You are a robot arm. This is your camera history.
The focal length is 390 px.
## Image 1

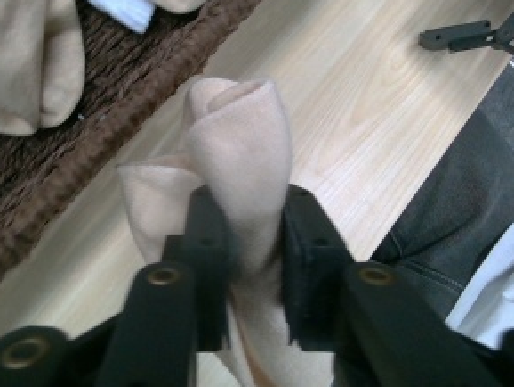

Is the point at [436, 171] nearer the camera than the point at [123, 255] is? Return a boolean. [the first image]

false

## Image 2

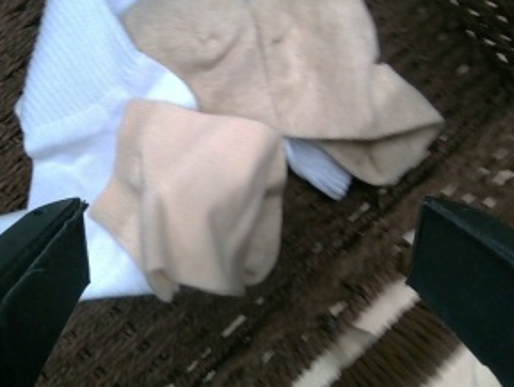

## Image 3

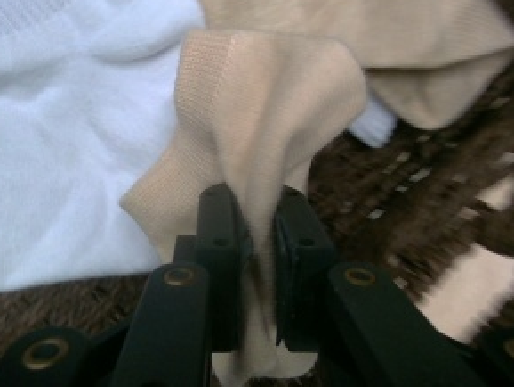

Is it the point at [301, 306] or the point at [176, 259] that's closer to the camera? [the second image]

point at [176, 259]

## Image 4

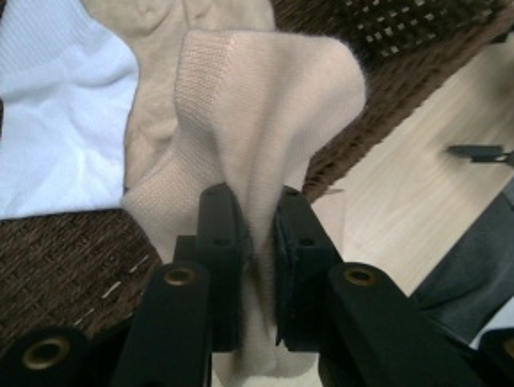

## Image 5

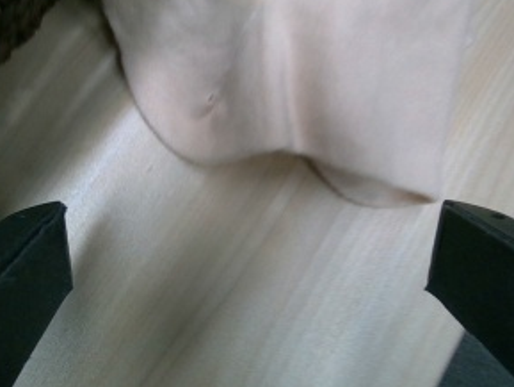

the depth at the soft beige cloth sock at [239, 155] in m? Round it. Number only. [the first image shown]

0.10

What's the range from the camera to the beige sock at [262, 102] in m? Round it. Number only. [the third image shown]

0.10

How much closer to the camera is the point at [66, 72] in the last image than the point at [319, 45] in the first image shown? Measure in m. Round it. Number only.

0.14

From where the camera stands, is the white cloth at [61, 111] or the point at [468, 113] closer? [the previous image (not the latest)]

white cloth at [61, 111]

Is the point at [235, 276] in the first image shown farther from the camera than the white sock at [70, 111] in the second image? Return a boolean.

false

